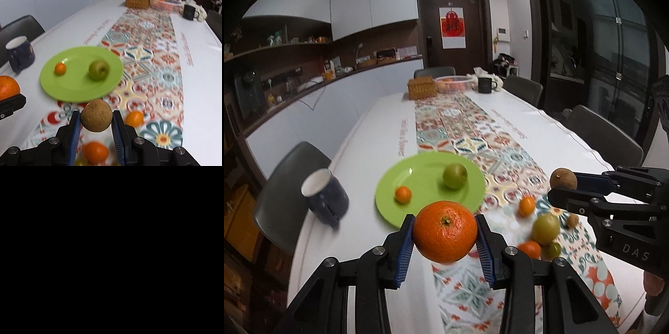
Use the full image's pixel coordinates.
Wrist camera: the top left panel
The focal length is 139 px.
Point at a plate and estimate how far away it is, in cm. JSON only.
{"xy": [71, 89], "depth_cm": 32.7}
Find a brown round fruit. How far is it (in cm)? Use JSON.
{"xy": [96, 118], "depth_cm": 10.5}
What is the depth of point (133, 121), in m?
0.23
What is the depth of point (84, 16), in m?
0.75
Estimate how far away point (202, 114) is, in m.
0.24
